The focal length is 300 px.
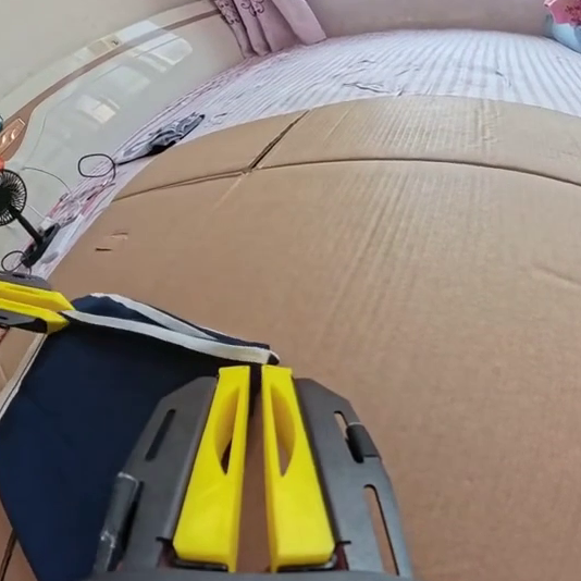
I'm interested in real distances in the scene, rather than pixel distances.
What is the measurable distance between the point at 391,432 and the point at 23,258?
137.9cm

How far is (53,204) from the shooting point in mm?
1258

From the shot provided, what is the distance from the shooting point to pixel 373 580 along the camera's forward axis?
38 mm

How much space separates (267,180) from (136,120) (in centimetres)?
164.3

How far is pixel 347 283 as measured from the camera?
11.70 inches

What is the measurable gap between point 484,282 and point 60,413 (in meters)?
0.473

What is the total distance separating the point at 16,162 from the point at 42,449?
1.579 meters

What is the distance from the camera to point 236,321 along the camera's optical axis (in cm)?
31.5

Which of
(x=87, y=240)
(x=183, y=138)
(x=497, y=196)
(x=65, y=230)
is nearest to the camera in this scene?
(x=497, y=196)

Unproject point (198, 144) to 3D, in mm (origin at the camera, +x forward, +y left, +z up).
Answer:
(874, 262, 457)

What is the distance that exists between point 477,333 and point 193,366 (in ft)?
0.784

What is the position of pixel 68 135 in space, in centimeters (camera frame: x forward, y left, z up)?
(128.7, 111.9, 90.9)

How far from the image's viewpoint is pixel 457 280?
258 millimetres

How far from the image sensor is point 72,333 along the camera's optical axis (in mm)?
352

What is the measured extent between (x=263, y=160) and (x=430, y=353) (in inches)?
19.24

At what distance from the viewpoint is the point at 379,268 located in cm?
29.7

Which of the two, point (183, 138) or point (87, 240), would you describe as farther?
point (183, 138)

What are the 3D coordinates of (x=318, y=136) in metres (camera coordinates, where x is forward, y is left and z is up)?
(0.570, -0.058, 0.298)

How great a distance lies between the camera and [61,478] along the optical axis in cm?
22.0

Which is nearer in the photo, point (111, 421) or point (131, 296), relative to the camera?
point (111, 421)

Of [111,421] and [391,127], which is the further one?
[391,127]

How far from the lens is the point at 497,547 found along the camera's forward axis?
0.381 feet

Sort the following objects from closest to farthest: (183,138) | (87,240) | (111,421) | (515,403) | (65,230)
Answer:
1. (515,403)
2. (111,421)
3. (87,240)
4. (65,230)
5. (183,138)
